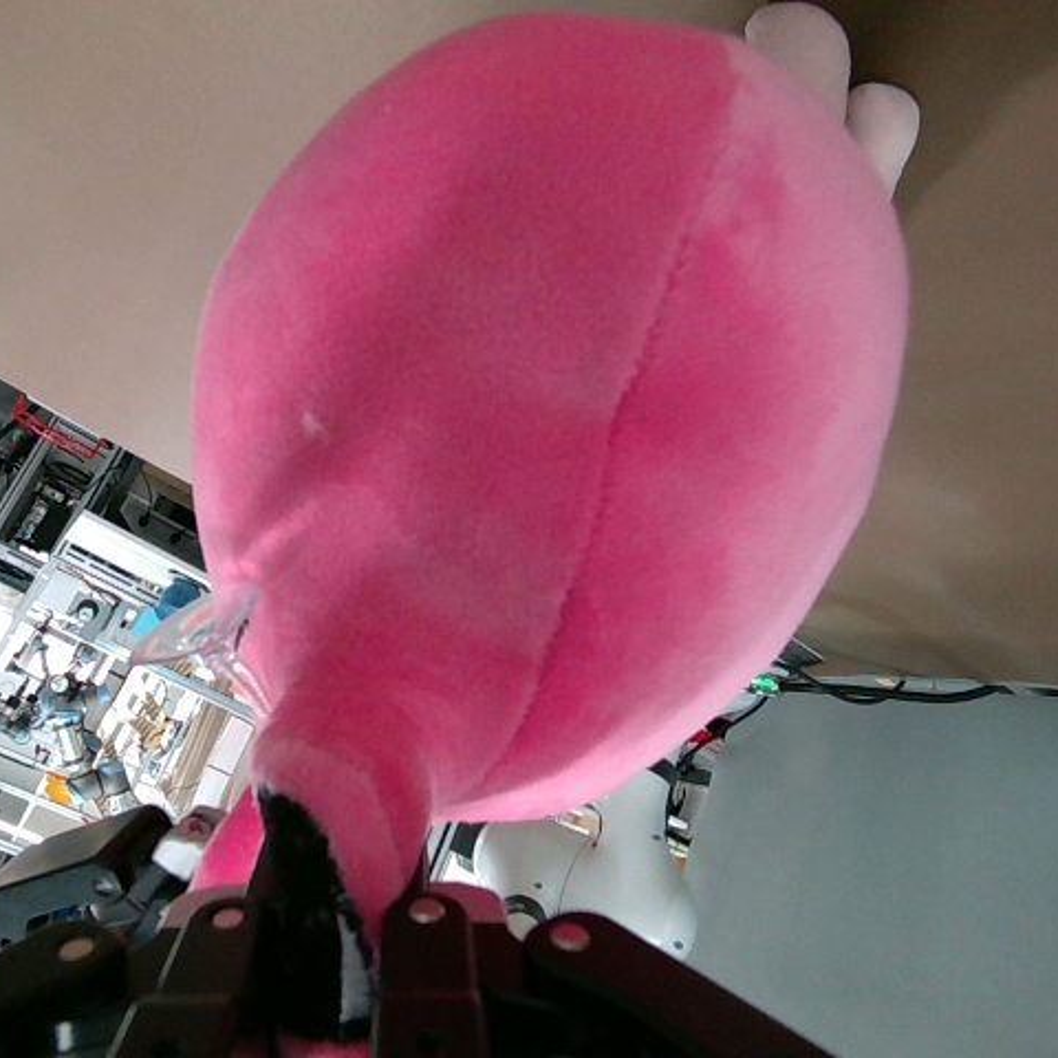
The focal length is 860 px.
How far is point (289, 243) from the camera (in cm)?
15.4
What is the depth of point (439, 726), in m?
0.137
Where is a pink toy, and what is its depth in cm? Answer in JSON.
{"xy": [554, 340], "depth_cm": 14.1}
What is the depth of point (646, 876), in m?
0.850
